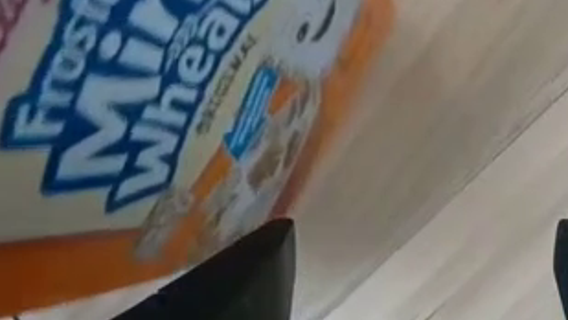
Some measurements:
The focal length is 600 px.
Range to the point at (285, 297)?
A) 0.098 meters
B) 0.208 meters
A
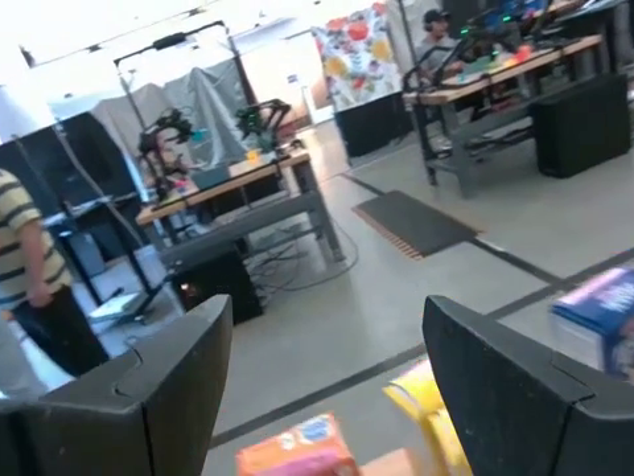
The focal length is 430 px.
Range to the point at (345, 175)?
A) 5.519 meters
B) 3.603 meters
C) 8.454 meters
A
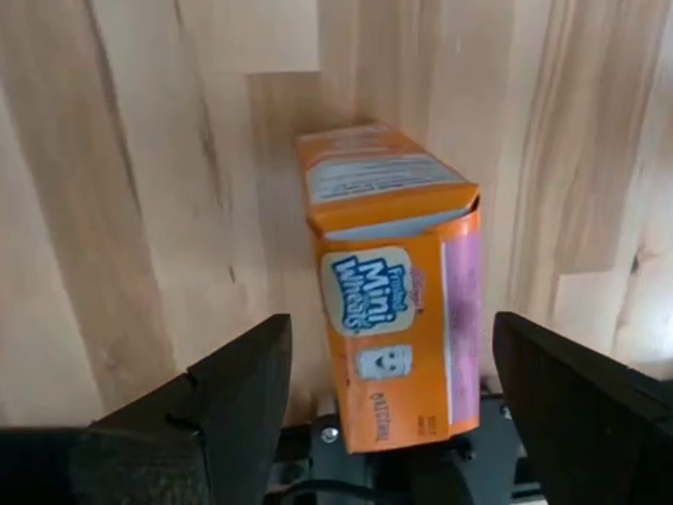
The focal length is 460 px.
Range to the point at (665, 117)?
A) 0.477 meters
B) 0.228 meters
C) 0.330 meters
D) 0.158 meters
B
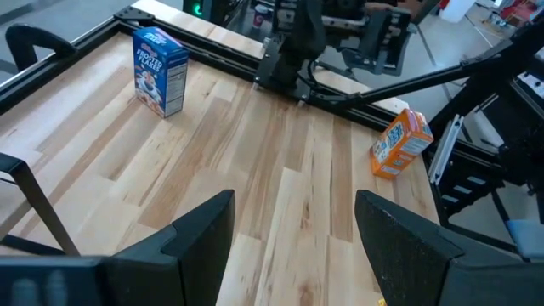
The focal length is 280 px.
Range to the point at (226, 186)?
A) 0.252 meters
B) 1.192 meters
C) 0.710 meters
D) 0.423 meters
D
